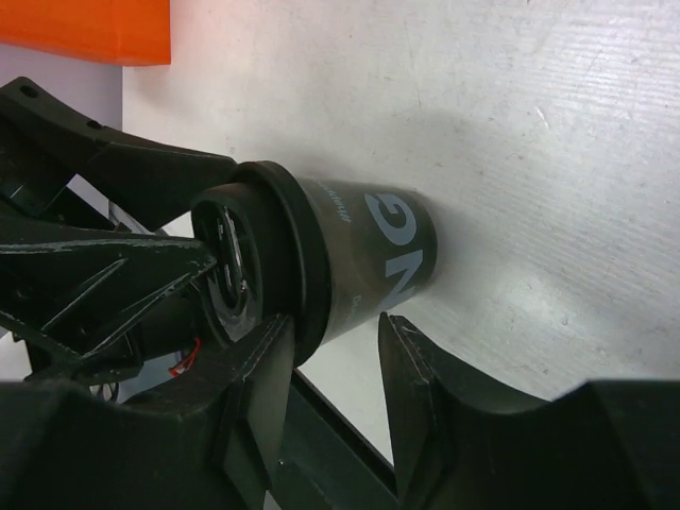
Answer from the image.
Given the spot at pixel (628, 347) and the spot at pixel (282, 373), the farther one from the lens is the spot at pixel (628, 347).
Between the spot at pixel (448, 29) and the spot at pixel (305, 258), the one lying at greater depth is the spot at pixel (448, 29).
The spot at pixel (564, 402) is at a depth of 1.5 in.
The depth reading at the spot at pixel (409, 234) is 8.0 in.
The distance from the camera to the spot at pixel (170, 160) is 8.6 in.
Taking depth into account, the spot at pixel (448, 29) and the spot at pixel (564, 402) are 8.2 in apart.
